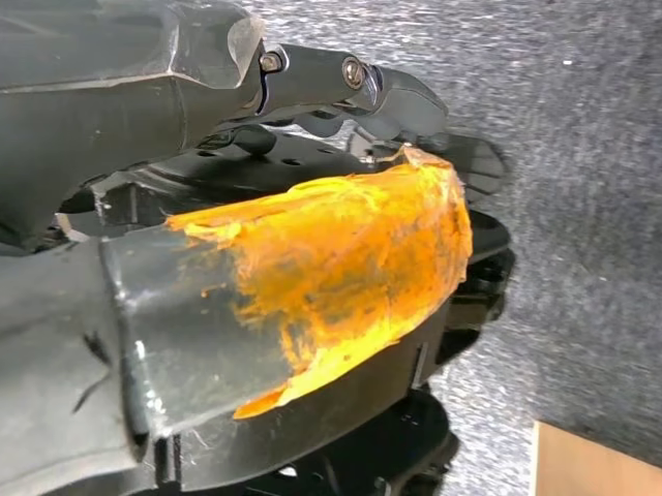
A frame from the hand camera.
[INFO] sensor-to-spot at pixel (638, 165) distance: 54cm
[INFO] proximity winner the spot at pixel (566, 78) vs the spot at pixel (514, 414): the spot at pixel (566, 78)
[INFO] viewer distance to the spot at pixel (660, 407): 62cm
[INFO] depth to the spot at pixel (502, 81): 57cm
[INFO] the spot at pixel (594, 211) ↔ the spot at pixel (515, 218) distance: 10cm
